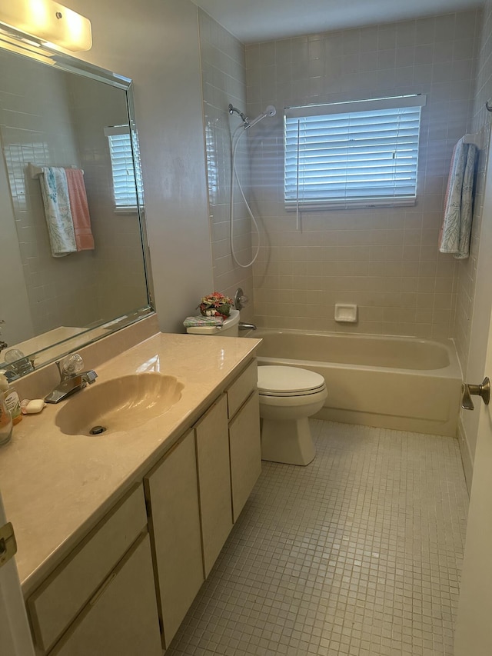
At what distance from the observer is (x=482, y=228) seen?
2344mm

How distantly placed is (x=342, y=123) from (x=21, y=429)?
2.87 meters

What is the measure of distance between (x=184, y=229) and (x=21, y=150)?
1117 mm

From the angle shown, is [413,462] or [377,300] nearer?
[413,462]

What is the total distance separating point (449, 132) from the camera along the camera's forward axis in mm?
2955

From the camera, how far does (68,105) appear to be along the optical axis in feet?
5.28

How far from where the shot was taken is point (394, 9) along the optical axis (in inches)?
106

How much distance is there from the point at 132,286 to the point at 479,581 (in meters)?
1.62

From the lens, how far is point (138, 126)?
2.03 metres

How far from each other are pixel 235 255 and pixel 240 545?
1.93 meters

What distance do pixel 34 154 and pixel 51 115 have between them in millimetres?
177

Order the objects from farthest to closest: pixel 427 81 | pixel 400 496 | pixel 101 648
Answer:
pixel 427 81
pixel 400 496
pixel 101 648

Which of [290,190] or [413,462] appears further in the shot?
[290,190]

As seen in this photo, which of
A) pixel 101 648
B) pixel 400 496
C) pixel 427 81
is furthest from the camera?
pixel 427 81

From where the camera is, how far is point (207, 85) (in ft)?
8.76

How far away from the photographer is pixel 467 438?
2375mm

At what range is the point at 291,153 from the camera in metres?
3.34

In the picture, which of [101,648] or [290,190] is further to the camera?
[290,190]

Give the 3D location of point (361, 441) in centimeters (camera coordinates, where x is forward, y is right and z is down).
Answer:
(276, 70, 69)

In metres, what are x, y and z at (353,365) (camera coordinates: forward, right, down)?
(2.93, 0.69, 0.24)

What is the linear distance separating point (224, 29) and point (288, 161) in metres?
0.93

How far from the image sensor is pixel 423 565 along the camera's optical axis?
182 cm

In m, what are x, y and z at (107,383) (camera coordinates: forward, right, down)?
(1.63, -0.50, 0.20)
